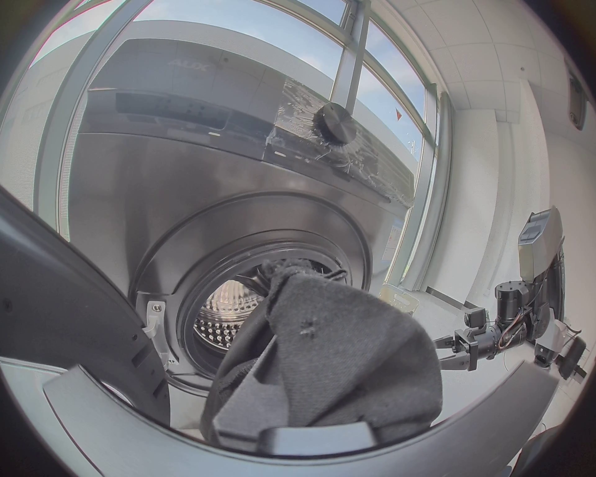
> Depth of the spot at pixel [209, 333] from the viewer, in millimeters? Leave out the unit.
312
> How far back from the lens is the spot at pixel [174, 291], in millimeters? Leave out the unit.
162
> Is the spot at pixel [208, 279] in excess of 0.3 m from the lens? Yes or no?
no
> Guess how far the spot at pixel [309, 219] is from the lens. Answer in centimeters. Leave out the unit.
22.5
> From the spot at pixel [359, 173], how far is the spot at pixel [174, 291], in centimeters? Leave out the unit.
30.4
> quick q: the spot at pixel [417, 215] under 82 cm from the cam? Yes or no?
no
